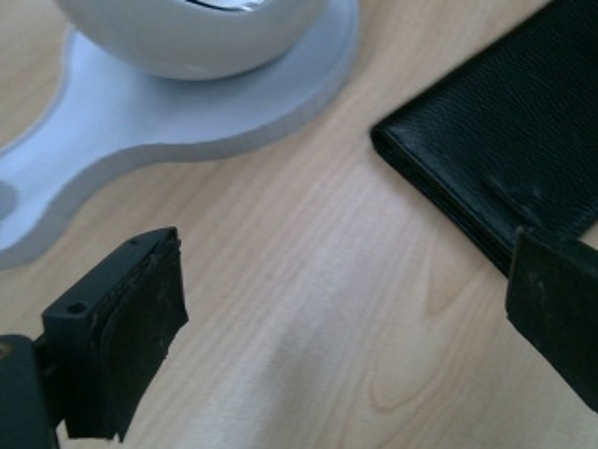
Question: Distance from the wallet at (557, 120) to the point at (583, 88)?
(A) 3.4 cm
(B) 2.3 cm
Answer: B

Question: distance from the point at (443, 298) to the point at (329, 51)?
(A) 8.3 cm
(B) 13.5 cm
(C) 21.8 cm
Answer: B

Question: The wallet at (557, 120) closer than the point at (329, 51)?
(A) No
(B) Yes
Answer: B

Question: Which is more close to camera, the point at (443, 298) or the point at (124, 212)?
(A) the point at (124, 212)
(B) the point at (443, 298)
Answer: B

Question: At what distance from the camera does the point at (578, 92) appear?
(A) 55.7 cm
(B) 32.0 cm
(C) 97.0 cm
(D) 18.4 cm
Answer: D

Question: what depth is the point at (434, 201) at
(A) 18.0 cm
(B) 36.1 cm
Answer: A

